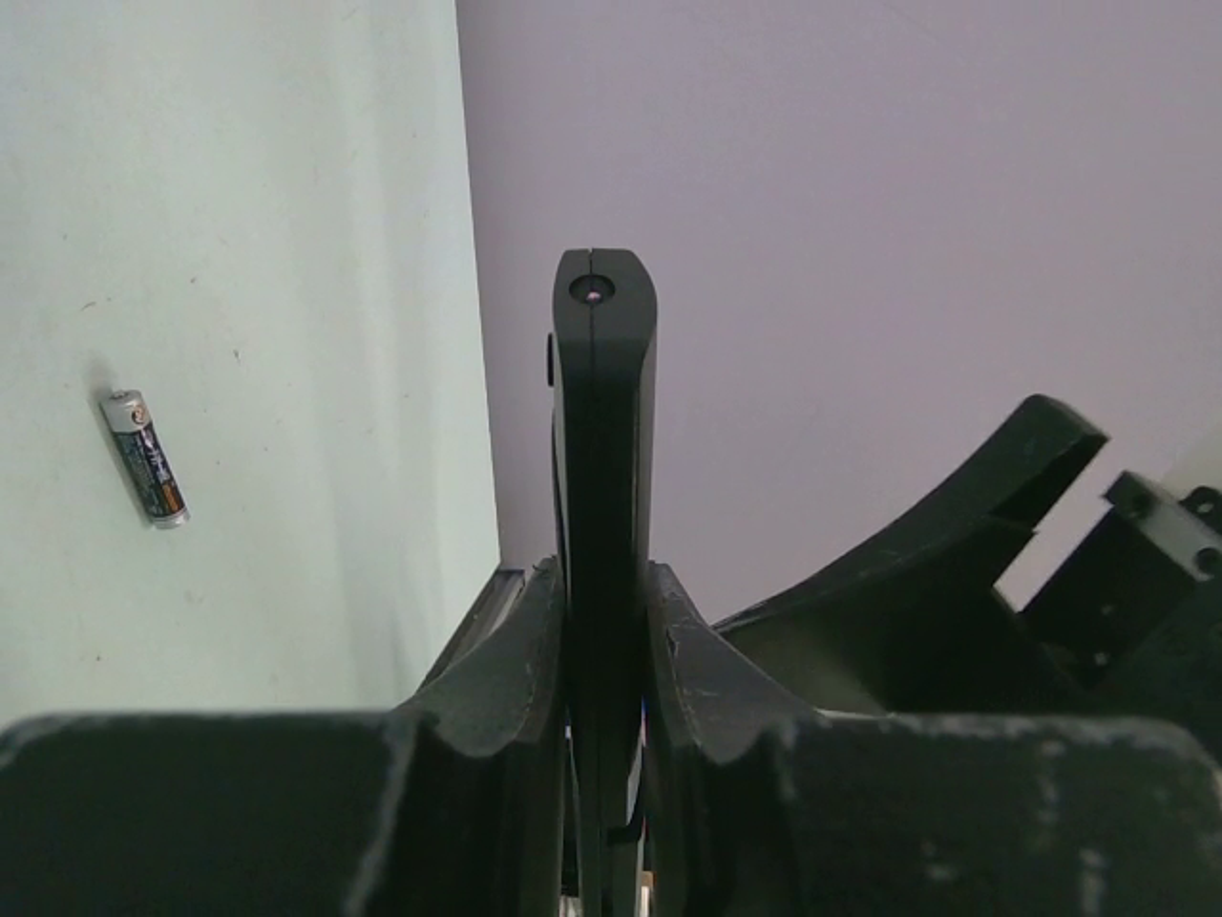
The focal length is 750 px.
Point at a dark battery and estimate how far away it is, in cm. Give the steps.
Position in the image: (128, 421)
Endpoints: (118, 393), (171, 526)
Apparent span = sqrt((171 - 118)^2 + (526 - 393)^2) = 143 px
True span: about 4.2 cm
Distance = focal length * true span / apparent span = 750 * 4.2 / 143 = 22.0 cm
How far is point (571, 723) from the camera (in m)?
0.118
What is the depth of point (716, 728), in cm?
7.4
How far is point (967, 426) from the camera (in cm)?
69.3
